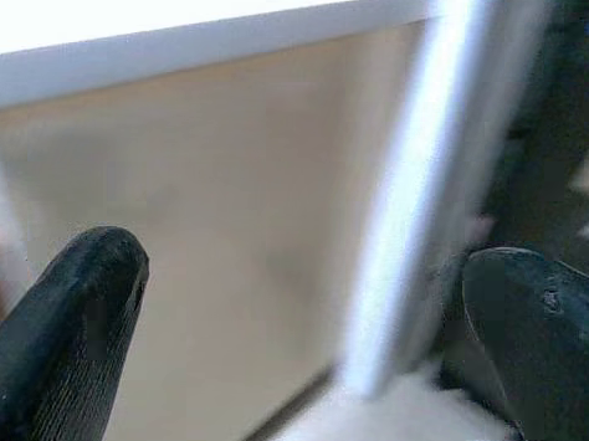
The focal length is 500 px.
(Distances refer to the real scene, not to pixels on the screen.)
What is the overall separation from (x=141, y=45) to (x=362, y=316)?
652 millimetres

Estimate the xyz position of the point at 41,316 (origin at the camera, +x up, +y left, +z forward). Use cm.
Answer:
(-1.3, 3.4, 6.5)

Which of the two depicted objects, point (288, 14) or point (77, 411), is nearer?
point (77, 411)

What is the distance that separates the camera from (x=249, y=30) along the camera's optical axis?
1.281ft

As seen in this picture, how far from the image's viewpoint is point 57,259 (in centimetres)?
8.1

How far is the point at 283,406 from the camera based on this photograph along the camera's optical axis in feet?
2.779

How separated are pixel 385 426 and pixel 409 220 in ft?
1.474

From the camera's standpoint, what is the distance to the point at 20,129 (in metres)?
0.303

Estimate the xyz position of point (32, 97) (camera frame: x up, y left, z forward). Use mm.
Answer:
(73, 156, 290)

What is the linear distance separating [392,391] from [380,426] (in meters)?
0.074

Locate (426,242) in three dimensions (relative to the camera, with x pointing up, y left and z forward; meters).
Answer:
(-0.035, -0.206, 0.805)

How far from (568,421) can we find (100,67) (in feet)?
1.025

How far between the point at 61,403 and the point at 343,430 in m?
0.999

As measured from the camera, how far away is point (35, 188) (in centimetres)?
33.5

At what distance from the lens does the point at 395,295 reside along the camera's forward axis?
2.759 ft

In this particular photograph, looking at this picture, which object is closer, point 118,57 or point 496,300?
point 496,300

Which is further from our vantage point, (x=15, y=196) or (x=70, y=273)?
(x=15, y=196)

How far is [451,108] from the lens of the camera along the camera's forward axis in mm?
687

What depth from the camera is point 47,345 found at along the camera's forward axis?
2.44 inches

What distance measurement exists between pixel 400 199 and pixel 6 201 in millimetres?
570

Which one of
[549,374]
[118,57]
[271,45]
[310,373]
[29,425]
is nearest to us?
[29,425]

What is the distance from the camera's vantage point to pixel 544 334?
7.8 centimetres

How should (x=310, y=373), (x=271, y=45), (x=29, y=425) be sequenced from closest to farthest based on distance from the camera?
(x=29, y=425) → (x=271, y=45) → (x=310, y=373)
